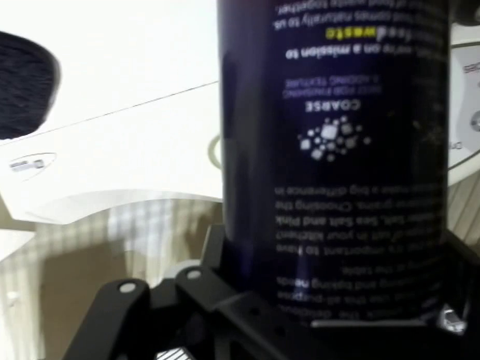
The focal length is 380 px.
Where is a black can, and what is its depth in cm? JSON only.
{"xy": [336, 155], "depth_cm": 10.4}
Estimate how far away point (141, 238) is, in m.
0.765
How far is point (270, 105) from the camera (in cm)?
10.9
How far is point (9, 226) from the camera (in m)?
0.505
